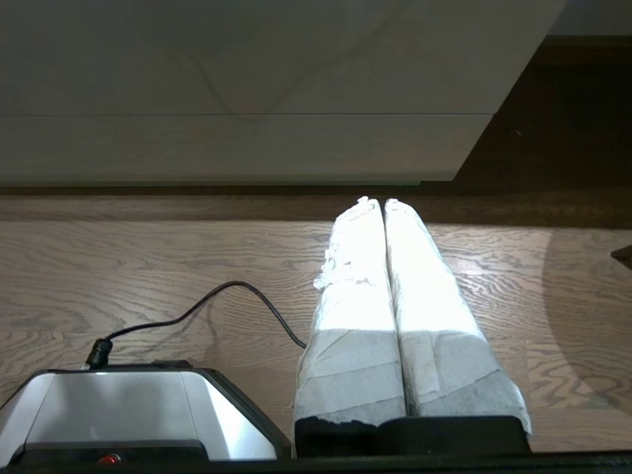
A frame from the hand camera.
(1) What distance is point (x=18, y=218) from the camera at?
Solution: around 948 millimetres
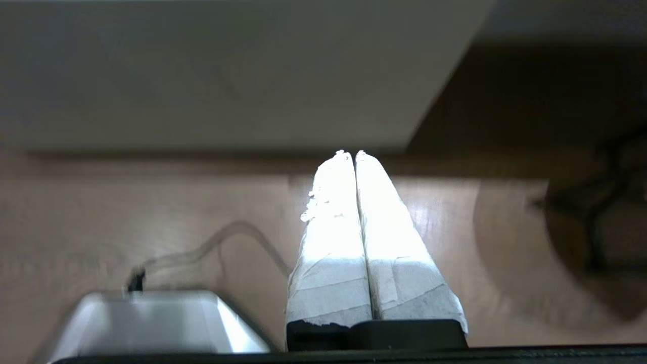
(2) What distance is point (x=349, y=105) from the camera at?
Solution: around 619 millimetres
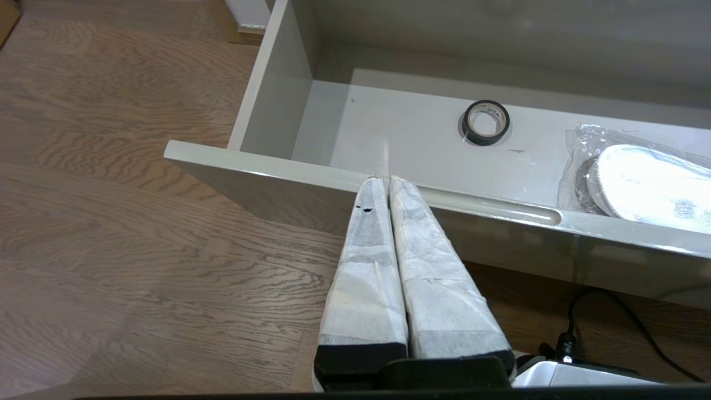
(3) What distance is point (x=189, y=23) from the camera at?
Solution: around 1157 millimetres
